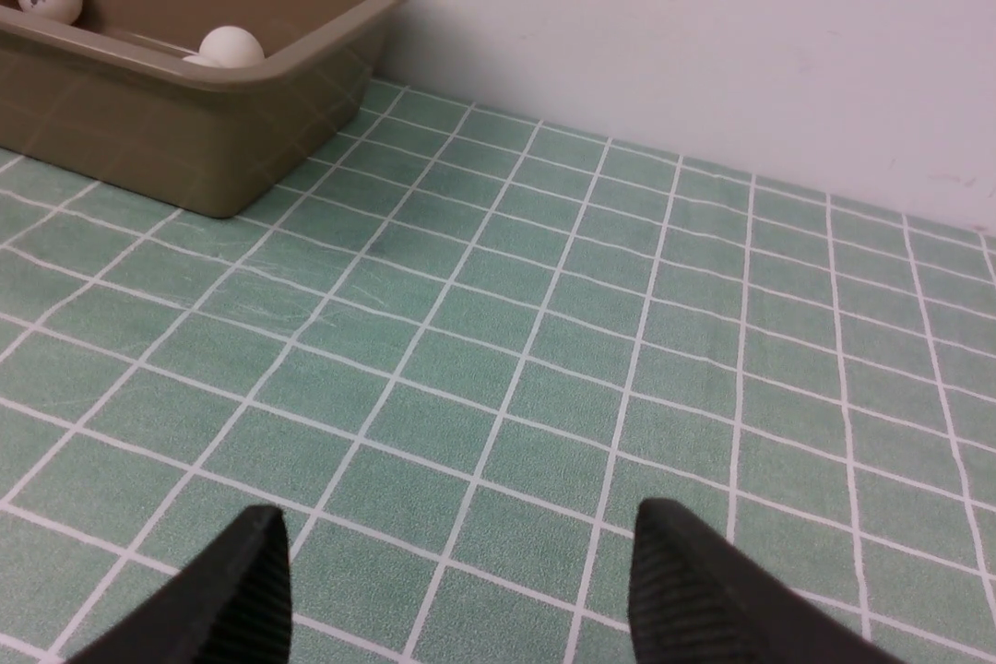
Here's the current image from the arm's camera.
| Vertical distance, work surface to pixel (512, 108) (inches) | 0 |
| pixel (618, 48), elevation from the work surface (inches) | 2 |
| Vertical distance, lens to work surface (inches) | 9 |
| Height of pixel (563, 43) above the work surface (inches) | 2 |
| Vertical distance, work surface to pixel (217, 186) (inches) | 1 |
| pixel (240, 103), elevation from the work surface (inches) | 3 |
